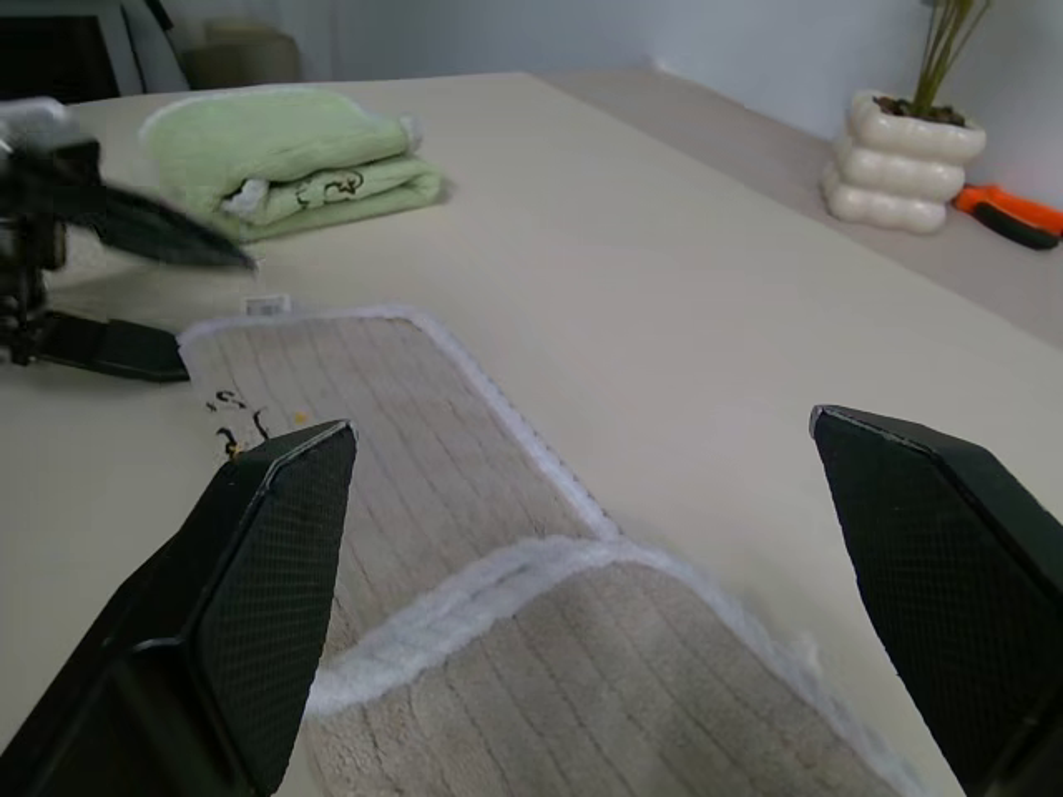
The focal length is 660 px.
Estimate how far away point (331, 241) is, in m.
0.397
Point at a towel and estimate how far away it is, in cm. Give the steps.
Position in the image: (278, 158)
Opposite edges: (161, 181), (416, 131)
Span in the image = sqrt((416 - 161)**2 + (181 - 131)**2) = 260 px
Actual span ~ 15.7 cm
Distance from the camera = focal length * actual span / span in the image = 660 * 15.7 / 260 = 39.9 cm
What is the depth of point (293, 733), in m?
0.072
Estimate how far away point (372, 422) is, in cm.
26.9
